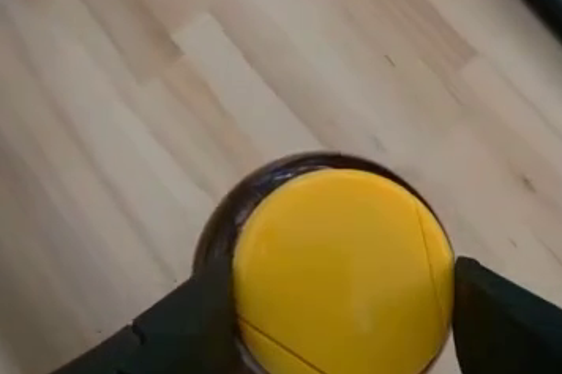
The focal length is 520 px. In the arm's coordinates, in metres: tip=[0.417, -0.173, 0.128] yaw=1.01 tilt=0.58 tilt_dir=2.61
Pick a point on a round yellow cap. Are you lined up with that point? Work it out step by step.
Round yellow cap: pixel (343, 291)
Going straight down, the gripper lands at: (349, 281)
Offset right in the picture ≈ -0.001 m
Offset up in the picture ≈ -0.002 m
Picture right, in the arm's axes = (cos(yaw), sin(yaw)) = (cos(1.01), sin(1.01)) = (0.532, 0.847)
Picture up, in the arm's axes = (-sin(yaw), cos(yaw)) = (-0.847, 0.532)
Move = offset right × picture right + offset up × picture up = -0.001 × (0.532, 0.847) + (-0.002) × (-0.847, 0.532) = (0.001, -0.002) m
New position = tip + move = (0.417, -0.173) + (0.001, -0.002) = (0.418, -0.175) m
Distance to move = √(0.001² + (-0.002)²) = 0.002 m
Lined up (within 0.02 m)? 0.002 < 0.02, so yes
